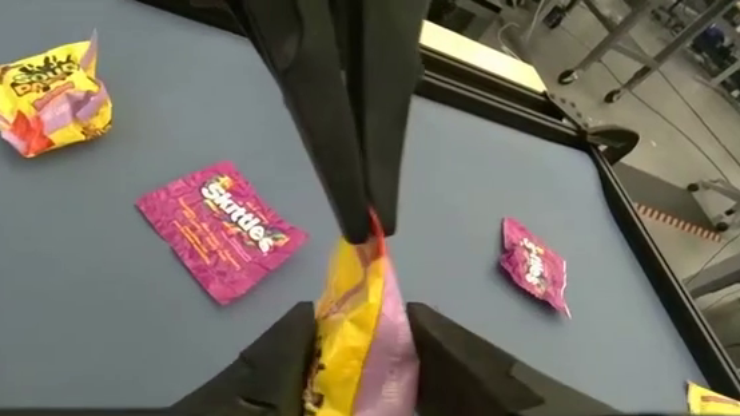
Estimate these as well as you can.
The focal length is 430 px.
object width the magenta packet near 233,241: 8 centimeters
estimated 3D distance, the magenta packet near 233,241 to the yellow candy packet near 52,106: 13 centimeters
